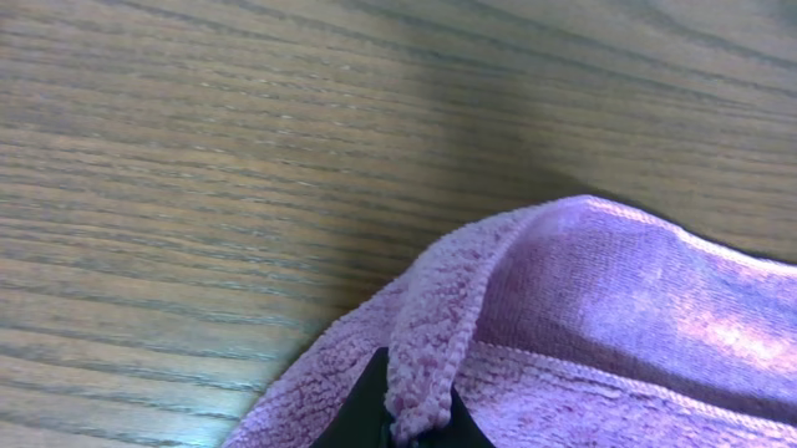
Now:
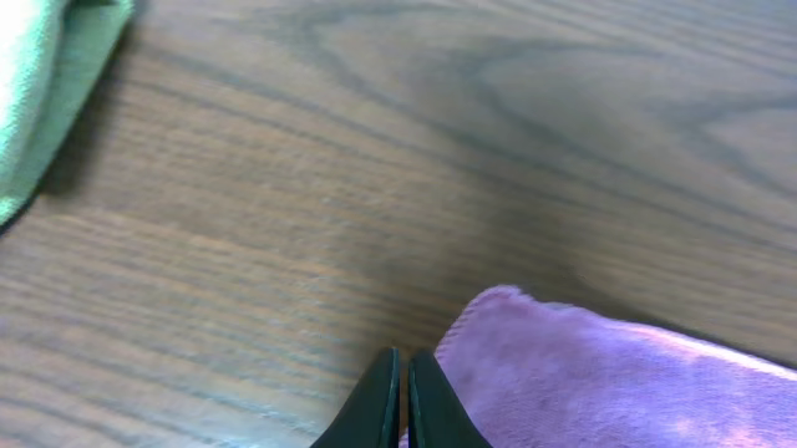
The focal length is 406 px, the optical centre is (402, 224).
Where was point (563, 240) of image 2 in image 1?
[465, 103]
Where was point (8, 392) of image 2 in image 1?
out of view
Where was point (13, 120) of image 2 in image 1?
out of view
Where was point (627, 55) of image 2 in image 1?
out of view
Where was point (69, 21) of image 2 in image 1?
out of view
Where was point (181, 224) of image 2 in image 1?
[40, 126]
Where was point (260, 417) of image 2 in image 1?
[160, 311]
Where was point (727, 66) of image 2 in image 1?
out of view
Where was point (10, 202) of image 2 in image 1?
out of view
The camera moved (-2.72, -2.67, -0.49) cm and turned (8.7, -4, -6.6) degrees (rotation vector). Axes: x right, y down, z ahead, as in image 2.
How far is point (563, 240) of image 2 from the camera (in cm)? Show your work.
In image 1: (465, 103)
Lens distortion: small
With the camera's turn undone = (465, 103) rotated by (-8.7, 4, 6.6) degrees = (502, 176)
Disparity in y = 176 - 240 = -64 px
Pixels from centre = 176 - 224 = -48 px
Depth = (focal length · move down - pixels from centre · move ahead) / disparity = (406 · (-2.67) - (-48) · (-0.49)) / (-64) = (-1084.02 - 23.52) / (-64) = -1107.54 / (-64) = 17.3 cm
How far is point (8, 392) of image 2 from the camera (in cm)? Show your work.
In image 1: out of view, so can't triangulate
Estimated depth ≈ 14.0 cm
